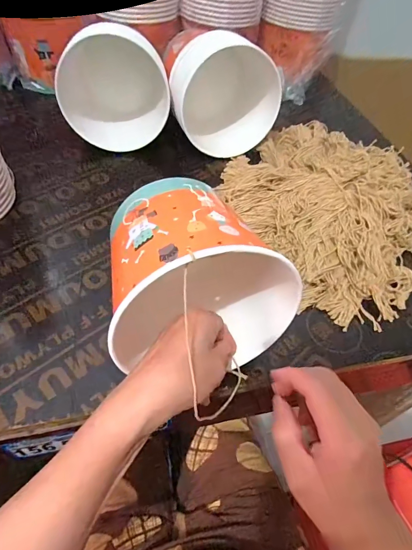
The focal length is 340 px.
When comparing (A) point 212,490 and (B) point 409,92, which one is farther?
(B) point 409,92

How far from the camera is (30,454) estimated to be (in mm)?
346

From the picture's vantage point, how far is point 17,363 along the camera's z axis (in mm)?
334

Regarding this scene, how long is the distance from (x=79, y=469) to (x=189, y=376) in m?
0.09

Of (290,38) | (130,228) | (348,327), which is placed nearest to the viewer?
(130,228)

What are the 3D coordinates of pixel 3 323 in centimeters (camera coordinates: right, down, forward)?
(-21.3, 5.1, 36.0)

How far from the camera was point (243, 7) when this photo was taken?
2.129ft

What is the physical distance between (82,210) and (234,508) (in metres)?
0.46

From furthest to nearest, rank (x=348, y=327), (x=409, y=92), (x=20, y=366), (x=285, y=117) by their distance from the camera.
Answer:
(x=409, y=92) → (x=285, y=117) → (x=348, y=327) → (x=20, y=366)

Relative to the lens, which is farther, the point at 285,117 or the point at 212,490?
the point at 285,117

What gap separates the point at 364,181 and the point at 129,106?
0.43 m

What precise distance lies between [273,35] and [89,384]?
28.41 inches

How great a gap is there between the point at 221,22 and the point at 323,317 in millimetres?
608

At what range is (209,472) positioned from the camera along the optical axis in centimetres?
52.6

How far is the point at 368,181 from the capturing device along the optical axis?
467 millimetres

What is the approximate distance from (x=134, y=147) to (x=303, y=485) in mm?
523

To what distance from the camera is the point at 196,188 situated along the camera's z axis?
31.9cm

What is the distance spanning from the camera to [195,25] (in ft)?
2.18

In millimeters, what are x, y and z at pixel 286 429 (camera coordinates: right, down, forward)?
(61, 117, 260)

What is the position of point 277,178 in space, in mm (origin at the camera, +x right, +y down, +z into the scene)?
(105, -142, 503)

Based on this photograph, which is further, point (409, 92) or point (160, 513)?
point (409, 92)

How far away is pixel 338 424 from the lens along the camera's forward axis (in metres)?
0.24

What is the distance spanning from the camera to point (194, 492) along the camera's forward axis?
1.669 ft
